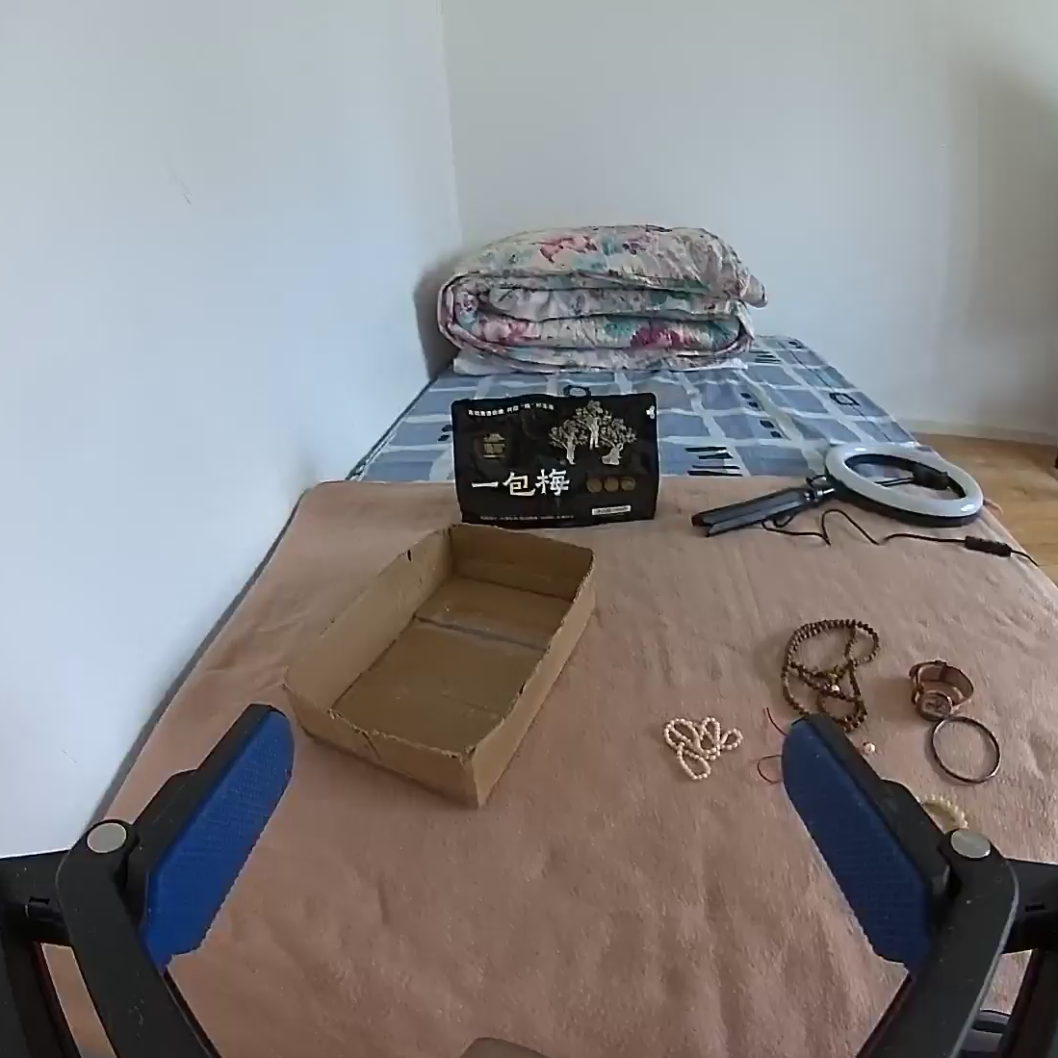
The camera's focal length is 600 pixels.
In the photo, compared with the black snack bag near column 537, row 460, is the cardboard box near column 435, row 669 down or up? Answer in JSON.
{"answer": "down"}
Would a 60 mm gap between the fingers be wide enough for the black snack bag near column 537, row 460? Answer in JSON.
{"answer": false}
